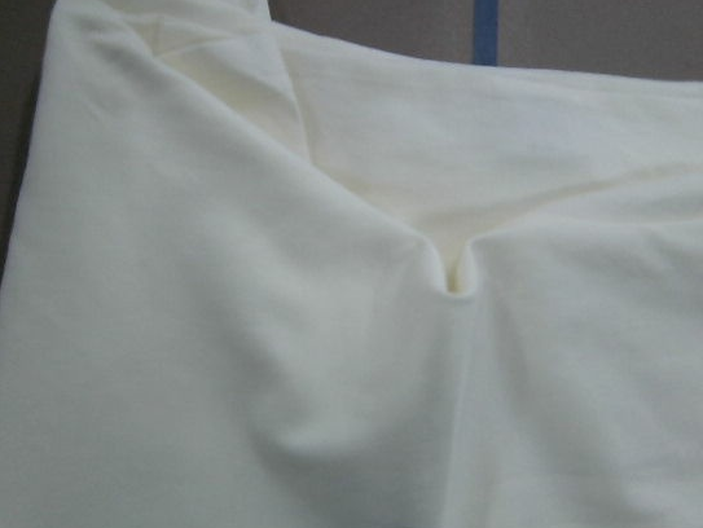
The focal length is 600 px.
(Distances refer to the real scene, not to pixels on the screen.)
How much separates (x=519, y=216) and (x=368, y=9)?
8.9cm

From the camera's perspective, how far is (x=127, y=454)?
0.554 feet

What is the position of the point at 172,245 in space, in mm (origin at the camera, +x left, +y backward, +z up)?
(53, -181, 6)

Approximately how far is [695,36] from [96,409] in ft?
0.822

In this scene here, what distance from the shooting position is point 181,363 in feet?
0.576

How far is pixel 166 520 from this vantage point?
16.7 cm

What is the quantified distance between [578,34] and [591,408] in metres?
0.136

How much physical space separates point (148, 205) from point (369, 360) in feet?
0.266

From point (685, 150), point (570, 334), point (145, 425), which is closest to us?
point (145, 425)

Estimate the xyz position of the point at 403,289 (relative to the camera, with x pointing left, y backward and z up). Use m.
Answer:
(-0.016, -0.186, -0.008)

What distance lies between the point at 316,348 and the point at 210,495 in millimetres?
49

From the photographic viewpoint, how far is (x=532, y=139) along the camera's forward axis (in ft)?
0.677

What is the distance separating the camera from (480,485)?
18.4 centimetres

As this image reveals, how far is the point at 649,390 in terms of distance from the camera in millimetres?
198

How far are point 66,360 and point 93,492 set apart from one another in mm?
37

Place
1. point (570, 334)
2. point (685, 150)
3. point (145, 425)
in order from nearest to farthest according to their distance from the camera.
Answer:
point (145, 425), point (570, 334), point (685, 150)

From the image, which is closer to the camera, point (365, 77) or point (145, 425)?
point (145, 425)

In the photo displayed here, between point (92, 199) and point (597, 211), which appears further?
point (597, 211)

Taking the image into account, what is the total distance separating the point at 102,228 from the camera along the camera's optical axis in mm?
179

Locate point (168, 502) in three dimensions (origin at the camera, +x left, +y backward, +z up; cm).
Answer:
(5.0, -16.8, -6.5)

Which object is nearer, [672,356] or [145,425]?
[145,425]

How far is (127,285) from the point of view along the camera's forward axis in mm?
178

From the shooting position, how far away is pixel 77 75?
185mm
